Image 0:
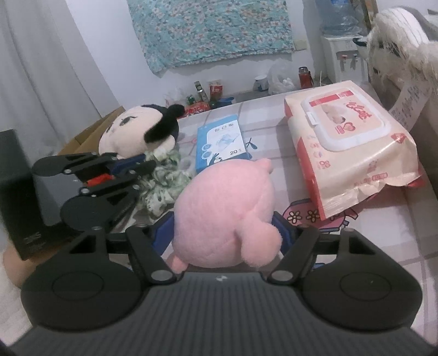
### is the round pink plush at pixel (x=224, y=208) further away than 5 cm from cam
yes

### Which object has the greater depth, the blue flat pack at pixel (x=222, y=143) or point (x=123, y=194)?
blue flat pack at pixel (x=222, y=143)

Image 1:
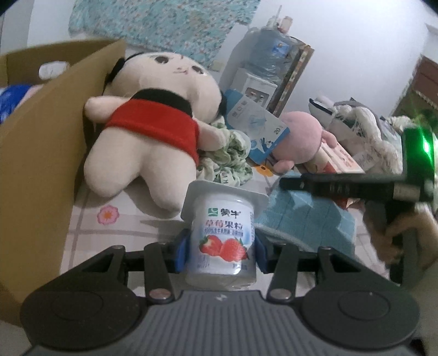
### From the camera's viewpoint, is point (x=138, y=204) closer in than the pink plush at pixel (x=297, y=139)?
yes

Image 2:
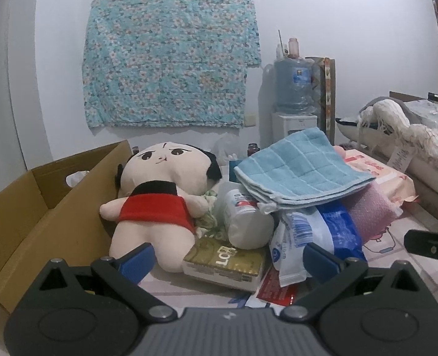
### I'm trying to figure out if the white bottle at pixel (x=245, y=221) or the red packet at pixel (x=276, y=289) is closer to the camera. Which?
red packet

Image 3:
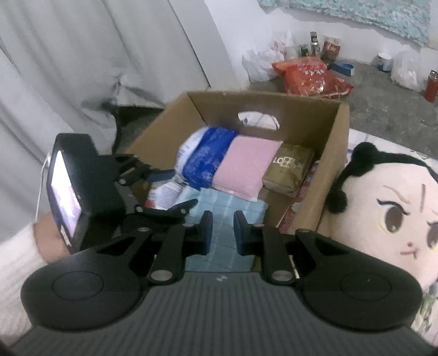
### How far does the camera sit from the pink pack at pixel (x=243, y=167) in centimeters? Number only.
31.3

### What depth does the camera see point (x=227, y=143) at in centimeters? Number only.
34.7

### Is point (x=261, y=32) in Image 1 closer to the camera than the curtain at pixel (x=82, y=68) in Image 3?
no

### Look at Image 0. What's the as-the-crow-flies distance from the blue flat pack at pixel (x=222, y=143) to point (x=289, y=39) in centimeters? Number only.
141.5

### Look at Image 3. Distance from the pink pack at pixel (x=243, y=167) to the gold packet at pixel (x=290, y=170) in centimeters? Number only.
7.2

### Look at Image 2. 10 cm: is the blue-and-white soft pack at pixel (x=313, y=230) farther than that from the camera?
yes

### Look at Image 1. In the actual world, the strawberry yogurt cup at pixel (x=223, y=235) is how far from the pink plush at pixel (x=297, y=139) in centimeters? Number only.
22.2

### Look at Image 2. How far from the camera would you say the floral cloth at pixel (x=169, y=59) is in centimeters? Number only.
150.2

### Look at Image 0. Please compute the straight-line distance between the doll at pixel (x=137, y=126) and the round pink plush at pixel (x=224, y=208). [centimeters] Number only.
23.8

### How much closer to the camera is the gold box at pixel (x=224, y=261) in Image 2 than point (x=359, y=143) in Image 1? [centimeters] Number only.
16.4

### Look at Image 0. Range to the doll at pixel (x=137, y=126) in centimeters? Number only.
28.7

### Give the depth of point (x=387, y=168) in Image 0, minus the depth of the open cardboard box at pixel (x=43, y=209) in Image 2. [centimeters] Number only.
-31.0

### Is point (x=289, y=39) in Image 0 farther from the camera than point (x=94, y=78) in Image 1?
yes

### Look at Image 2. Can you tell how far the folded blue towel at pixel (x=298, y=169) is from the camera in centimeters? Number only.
29.2

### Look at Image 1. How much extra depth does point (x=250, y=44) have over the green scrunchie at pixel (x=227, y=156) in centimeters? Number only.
113.2

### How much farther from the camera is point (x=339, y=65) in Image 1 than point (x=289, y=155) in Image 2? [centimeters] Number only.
113.1

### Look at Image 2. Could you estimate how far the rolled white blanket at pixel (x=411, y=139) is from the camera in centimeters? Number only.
30.5

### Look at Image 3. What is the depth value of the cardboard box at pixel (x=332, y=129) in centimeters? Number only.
19.8

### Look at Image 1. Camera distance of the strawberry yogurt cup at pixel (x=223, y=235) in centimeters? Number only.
12.0

